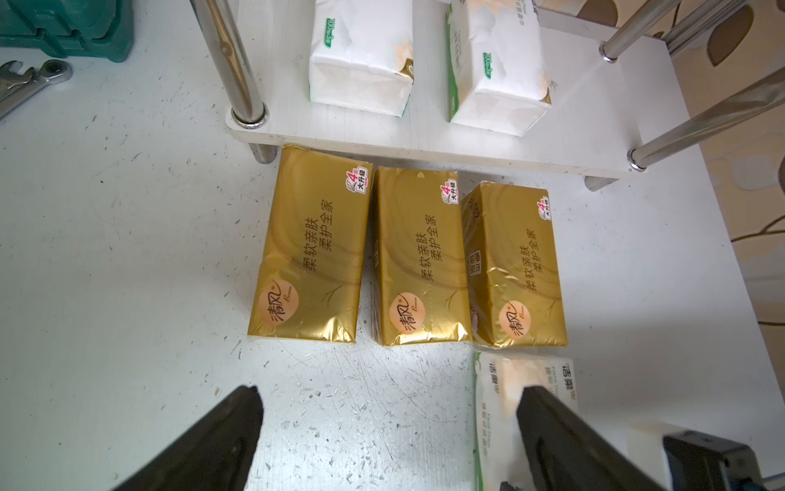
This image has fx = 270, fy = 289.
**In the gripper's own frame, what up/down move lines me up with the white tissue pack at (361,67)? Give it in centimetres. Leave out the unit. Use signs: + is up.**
+10.8

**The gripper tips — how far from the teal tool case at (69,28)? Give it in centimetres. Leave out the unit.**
41.9

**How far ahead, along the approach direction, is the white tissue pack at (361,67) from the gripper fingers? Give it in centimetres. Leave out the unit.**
20.1

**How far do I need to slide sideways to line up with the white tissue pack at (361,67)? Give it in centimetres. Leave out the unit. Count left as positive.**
+2.4

